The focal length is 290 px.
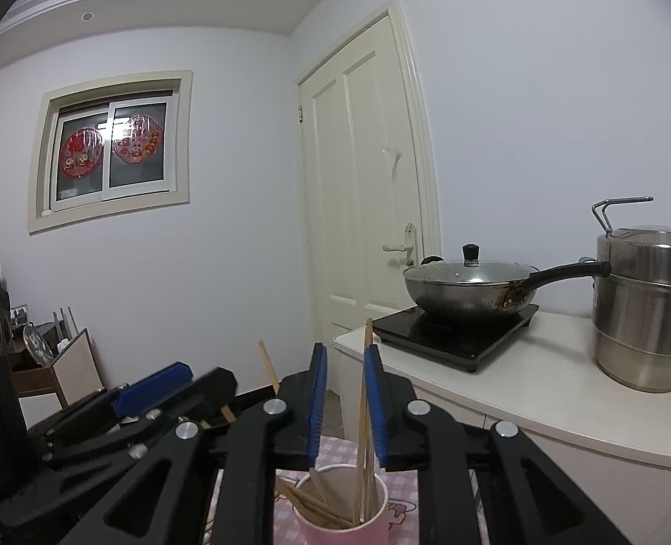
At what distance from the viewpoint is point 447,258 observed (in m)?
0.930

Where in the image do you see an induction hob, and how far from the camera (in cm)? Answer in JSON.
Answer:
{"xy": [453, 335], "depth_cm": 50.6}

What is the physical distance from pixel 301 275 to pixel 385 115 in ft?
3.461

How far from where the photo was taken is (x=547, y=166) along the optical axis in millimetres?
579

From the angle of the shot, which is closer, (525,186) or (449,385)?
(449,385)

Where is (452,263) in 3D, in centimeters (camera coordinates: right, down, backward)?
(28.9, -2.4, -67.3)

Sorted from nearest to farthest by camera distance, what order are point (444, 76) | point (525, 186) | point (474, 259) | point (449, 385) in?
point (449, 385) → point (474, 259) → point (525, 186) → point (444, 76)

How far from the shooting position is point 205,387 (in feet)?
0.383

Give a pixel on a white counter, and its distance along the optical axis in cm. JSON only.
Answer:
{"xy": [555, 418], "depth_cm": 25.6}

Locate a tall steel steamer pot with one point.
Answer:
(653,311)

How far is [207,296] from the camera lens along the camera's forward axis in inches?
57.99

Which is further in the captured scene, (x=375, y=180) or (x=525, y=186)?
(x=375, y=180)

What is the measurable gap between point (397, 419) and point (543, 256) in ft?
2.598

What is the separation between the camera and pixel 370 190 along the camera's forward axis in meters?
1.197

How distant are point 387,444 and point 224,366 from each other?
5.515 feet

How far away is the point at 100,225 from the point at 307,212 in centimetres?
120.5

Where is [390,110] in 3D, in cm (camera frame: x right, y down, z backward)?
(21.5, -64.7, -100.6)

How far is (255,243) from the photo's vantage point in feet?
5.247

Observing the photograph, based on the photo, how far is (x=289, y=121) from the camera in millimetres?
1638

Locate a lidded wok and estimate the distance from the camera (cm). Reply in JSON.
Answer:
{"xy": [472, 289], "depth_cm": 47.1}

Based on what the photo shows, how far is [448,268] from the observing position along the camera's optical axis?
2.126 ft
